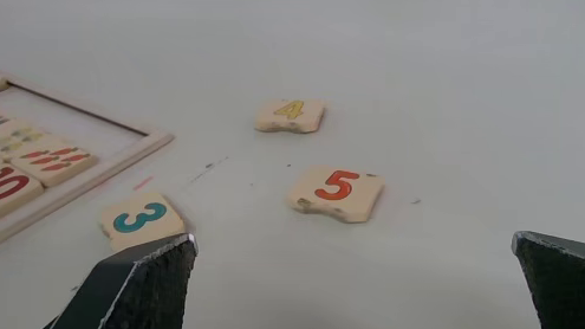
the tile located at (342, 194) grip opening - 1.4 inches
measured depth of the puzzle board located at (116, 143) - 9.4 inches
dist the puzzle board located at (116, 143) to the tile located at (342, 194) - 5.1 inches
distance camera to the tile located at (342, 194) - 7.4 inches
